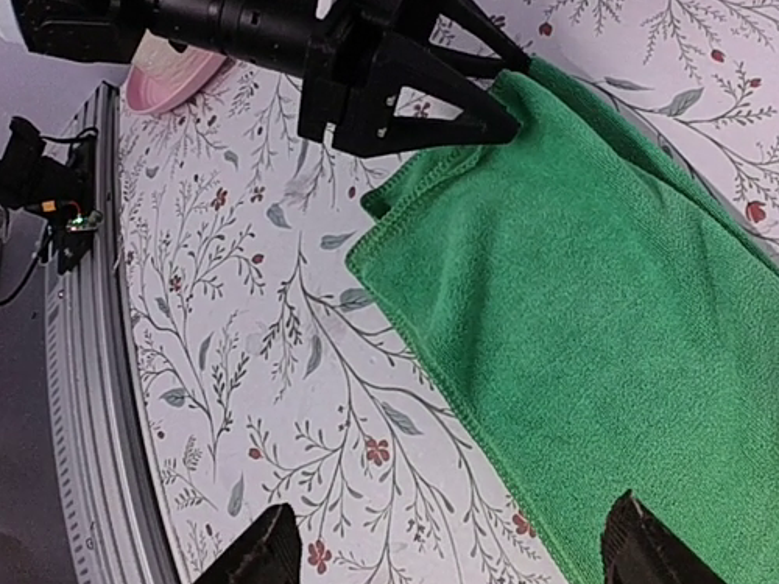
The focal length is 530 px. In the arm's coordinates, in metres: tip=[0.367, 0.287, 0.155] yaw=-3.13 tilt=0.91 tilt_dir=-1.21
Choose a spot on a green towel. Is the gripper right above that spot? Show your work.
Green towel: pixel (609, 335)
Where the gripper would land: (583, 488)
Error right in the picture ≈ 0.018 m
Error up in the picture ≈ 0.067 m
Picture right, in the arm's axes = (cos(yaw), sin(yaw)) = (cos(-3.13), sin(-3.13)) = (-1.000, -0.012)
Picture up, in the arm's axes = (-sin(yaw), cos(yaw)) = (0.012, -1.000)
Move = error right · picture right + error up · picture up = 0.018 · (-1.000, -0.012) + 0.067 · (0.012, -1.000) = (-0.017, -0.067) m
Goal = tip + move = (0.367, 0.287) + (-0.017, -0.067) = (0.350, 0.220) m
Distance to move = √((-0.017)² + (-0.067)²) = 0.069 m
Lined up (within 0.02 m)? 0.069 ≥ 0.02, so no
